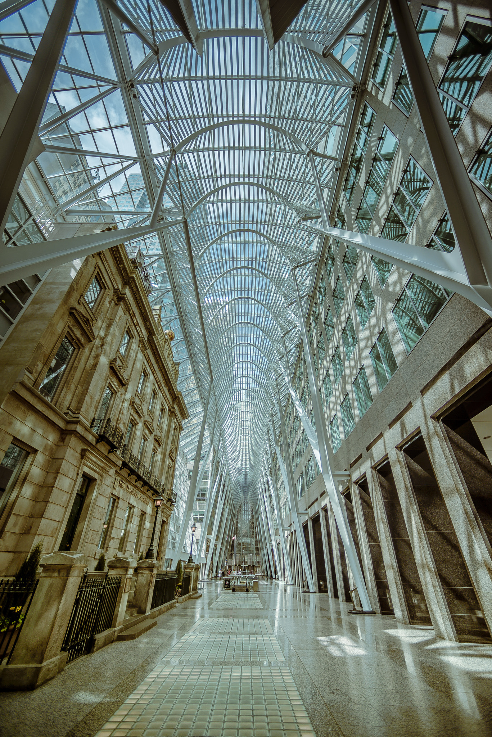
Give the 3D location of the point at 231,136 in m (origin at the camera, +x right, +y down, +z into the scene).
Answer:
(-0.83, -13.03, 19.70)

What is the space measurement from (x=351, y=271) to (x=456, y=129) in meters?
8.88

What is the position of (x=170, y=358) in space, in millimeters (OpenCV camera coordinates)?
(-6123, -835, 28500)

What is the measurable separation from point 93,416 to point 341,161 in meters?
16.3

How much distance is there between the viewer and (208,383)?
4344cm

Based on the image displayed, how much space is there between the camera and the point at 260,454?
71188 mm

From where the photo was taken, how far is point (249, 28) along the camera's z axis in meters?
13.7

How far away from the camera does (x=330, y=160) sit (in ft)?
59.3

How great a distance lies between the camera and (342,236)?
855cm

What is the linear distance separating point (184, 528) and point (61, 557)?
2073 centimetres

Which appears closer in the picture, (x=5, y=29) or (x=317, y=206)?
(x=5, y=29)

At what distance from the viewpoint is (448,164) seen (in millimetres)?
5359

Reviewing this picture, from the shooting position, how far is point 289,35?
1354 centimetres

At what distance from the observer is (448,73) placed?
808cm

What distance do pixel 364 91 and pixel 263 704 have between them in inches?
718

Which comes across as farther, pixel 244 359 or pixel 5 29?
pixel 244 359

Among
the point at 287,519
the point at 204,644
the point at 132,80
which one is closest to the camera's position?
the point at 204,644

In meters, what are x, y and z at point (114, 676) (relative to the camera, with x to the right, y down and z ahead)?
(-1.85, 4.36, 4.95)

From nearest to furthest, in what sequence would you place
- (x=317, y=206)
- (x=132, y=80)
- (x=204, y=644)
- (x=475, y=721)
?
(x=475, y=721) → (x=204, y=644) → (x=132, y=80) → (x=317, y=206)

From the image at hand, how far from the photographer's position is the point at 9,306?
1206 cm

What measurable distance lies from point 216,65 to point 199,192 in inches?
284

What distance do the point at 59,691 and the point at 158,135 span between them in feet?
68.3

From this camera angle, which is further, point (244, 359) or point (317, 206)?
point (244, 359)
